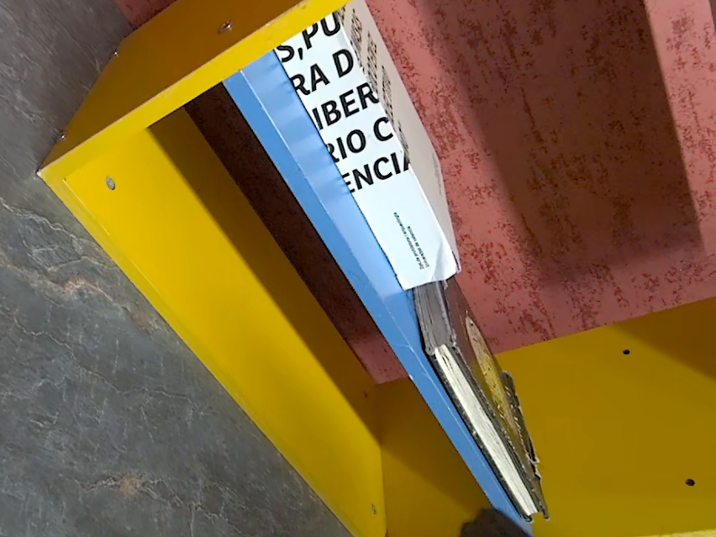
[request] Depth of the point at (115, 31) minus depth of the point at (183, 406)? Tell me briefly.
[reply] 6.5 centimeters, approximately.
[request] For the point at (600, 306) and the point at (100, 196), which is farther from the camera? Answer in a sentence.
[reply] It's the point at (600, 306).
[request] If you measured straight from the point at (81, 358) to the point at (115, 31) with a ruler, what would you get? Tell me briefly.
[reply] Estimated: 29.3 centimeters.
